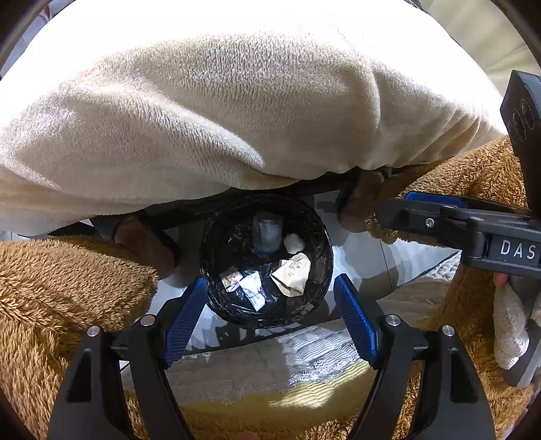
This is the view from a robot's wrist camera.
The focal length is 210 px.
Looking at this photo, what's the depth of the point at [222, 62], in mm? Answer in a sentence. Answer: In this image, the depth of the point at [222, 62] is roughly 72 mm.
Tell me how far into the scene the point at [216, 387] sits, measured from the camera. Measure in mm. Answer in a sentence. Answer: The point at [216, 387] sits 188 mm from the camera.
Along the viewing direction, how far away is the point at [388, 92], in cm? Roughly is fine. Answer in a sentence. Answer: The point at [388, 92] appears at a camera distance of 11 cm.
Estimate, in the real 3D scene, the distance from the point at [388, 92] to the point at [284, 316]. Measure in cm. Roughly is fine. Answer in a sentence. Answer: The point at [284, 316] lies at a distance from the point at [388, 92] of about 38 cm.
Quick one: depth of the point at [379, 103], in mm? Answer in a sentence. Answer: The range from the camera to the point at [379, 103] is 117 mm.
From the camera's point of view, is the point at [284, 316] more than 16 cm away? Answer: Yep
